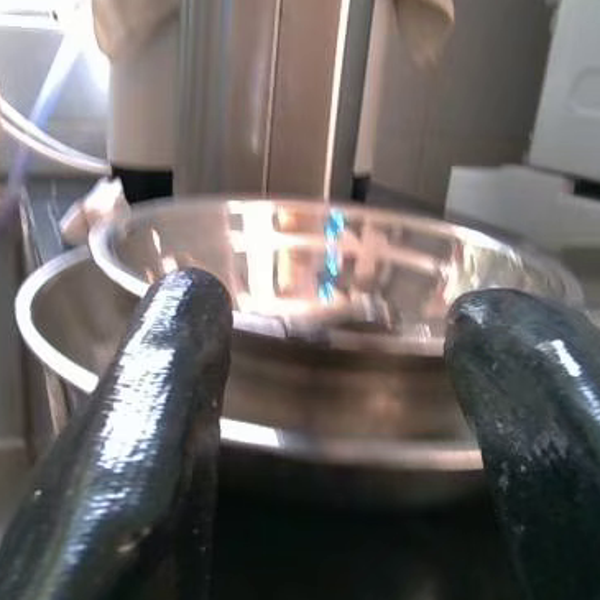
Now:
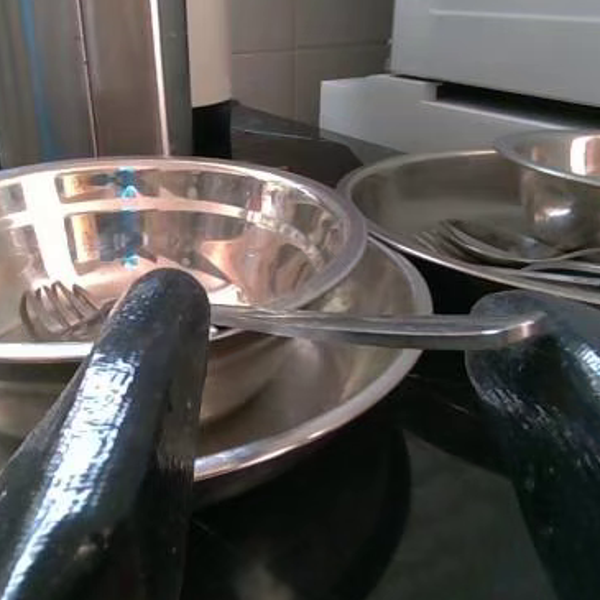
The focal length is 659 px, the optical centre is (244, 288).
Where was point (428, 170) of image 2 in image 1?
[587, 253]
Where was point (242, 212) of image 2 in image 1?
[438, 266]
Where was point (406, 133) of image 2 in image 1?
[538, 224]
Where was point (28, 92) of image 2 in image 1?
[213, 139]
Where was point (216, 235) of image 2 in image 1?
[411, 282]
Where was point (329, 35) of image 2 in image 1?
[460, 125]
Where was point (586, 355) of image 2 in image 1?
on the gripper
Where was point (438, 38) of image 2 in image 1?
[581, 137]
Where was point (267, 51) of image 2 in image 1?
[399, 134]
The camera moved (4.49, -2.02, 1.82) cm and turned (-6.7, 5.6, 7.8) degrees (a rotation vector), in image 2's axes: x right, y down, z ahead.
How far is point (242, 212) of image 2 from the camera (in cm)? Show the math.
Same point in image 1: (438, 266)
Lens distortion: small
Without the rotation = (438, 266) rotated by (6.7, -5.6, -7.8) degrees = (362, 168)
Parallax in x = 362 − 242 = 120 px
Pixels from centre = 362 − 244 = 118 px
Depth = (focal length × move right − pixels from centre × move ahead) ÷ parallax = (659 × 4.49 − 118 × 1.82) ÷ 120 = (2958.91 − 214.76) ÷ 120 = 2744.15 ÷ 120 = 22.9 cm
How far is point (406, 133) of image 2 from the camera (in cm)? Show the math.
Same point in image 1: (538, 224)
Lens distortion: small
Without the rotation = (538, 224) rotated by (6.7, -5.6, -7.8) degrees = (453, 114)
Parallax in x = 453 − 406 = 47 px
Pixels from centre = 453 − 244 = 209 px
Depth = (focal length × move right − pixels from centre × move ahead) ÷ parallax = (659 × 4.49 − 209 × 1.82) ÷ 47 = (2958.91 − 380.38) ÷ 47 = 2578.53 ÷ 47 = 54.9 cm
